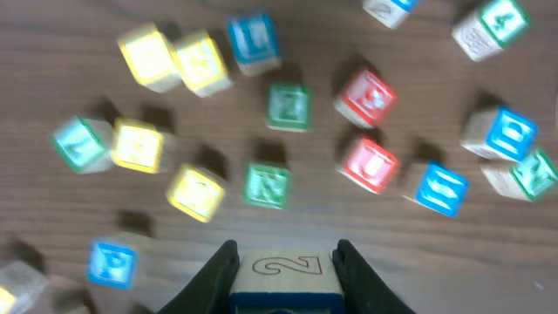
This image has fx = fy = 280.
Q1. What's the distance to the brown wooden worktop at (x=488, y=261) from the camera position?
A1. 24.1 cm

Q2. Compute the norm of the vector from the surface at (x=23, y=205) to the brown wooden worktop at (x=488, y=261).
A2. 39.6 cm

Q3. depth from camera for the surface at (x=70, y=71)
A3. 23.1 cm

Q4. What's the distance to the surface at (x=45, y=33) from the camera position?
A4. 23.0 cm

